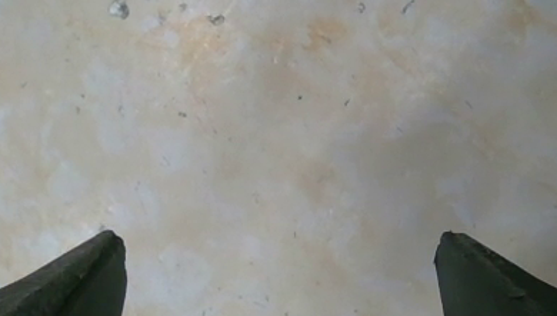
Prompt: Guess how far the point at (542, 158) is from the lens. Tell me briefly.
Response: The point at (542, 158) is at a depth of 17.8 cm.

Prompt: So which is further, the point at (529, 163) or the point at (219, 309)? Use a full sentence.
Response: Seen from the camera, of the point at (529, 163) and the point at (219, 309) the further one is the point at (219, 309).

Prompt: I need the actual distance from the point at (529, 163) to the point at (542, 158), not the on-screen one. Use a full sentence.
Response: Measured point to point, the point at (529, 163) and the point at (542, 158) are 0.4 cm apart.

